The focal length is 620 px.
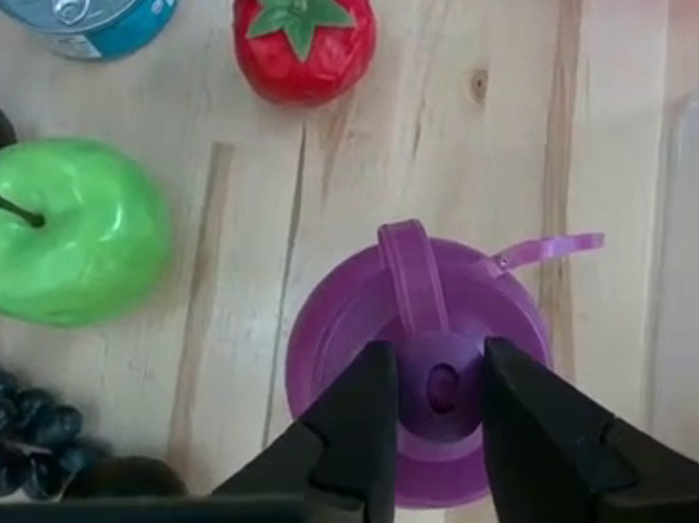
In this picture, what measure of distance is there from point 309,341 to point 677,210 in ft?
0.776

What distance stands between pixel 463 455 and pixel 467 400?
0.013 meters

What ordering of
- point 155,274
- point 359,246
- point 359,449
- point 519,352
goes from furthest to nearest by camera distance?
point 359,246, point 155,274, point 519,352, point 359,449

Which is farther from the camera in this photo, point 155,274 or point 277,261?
point 277,261

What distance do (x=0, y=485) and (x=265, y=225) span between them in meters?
0.162

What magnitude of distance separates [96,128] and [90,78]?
2.6 centimetres

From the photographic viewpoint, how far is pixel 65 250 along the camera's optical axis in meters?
0.238

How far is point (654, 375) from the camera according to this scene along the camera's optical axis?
11.04 inches

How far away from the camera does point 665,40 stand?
11.87 inches

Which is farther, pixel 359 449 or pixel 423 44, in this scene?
pixel 423 44

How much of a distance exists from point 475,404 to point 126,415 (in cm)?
23.4

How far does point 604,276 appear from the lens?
0.945ft

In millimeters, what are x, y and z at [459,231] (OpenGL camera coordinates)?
(53, 15, -296)

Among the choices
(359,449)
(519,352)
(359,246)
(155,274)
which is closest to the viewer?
(359,449)

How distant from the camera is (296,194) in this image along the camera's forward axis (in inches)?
11.94

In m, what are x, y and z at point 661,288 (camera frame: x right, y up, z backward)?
(0.149, -0.013, -0.285)

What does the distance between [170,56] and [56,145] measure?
3.68 inches

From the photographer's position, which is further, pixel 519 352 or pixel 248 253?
pixel 248 253

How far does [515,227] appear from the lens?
0.965ft

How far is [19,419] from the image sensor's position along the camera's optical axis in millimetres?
277

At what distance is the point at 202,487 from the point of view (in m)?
0.288

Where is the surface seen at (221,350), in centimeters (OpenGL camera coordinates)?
(-5.9, -4.2, -29.6)

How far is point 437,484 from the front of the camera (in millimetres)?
110
